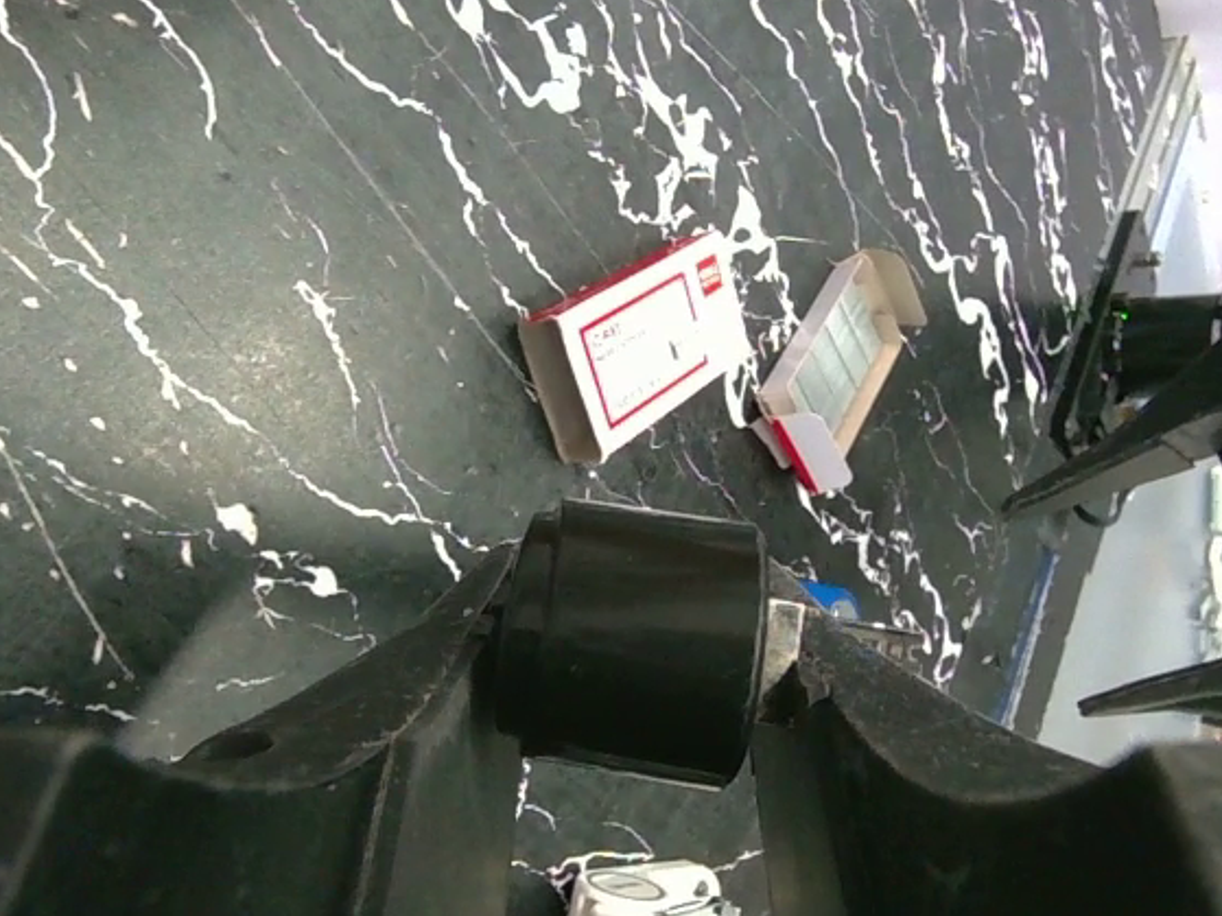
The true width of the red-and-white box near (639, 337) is 1.5in.
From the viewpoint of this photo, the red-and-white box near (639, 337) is 9.4in away.
